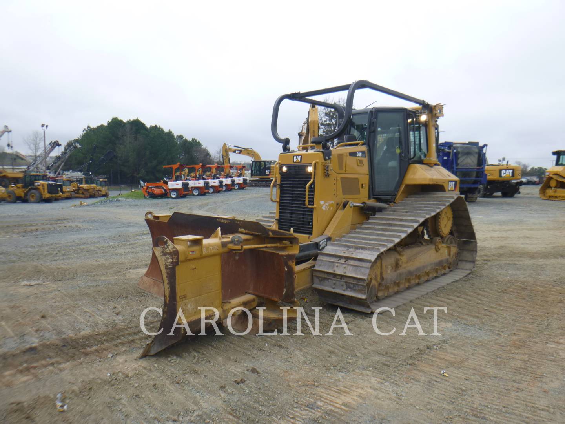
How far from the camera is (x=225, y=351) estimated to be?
359cm

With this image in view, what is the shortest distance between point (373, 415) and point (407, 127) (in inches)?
177

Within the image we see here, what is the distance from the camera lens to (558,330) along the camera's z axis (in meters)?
4.18

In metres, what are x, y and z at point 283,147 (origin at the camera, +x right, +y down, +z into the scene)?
(0.01, -0.99, 6.00)

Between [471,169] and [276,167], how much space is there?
17695 millimetres

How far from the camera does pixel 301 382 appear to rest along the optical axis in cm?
309

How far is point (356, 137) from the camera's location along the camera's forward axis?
5.96 m

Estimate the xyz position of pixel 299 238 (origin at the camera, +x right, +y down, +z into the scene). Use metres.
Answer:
(0.24, 0.37, 5.34)

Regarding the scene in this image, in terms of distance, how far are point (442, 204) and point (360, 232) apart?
4.80 feet

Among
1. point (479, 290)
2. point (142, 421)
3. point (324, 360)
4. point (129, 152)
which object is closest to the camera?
point (142, 421)

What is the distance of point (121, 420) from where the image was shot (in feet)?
8.44

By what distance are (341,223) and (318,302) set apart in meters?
1.12

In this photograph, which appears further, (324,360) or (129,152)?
(129,152)

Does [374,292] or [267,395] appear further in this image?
[374,292]

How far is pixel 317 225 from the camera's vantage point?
5.22 metres

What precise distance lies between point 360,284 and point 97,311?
10.1 ft

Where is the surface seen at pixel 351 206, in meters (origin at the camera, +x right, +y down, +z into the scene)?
(0.98, -0.08, 5.49)

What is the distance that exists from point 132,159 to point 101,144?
4.43 metres

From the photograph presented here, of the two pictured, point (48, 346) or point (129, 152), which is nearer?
point (48, 346)

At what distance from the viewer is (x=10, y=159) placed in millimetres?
47562

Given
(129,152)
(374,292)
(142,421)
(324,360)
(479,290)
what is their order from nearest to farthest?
(142,421), (324,360), (374,292), (479,290), (129,152)

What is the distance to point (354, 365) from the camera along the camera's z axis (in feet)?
11.1

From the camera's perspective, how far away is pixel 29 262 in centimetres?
719
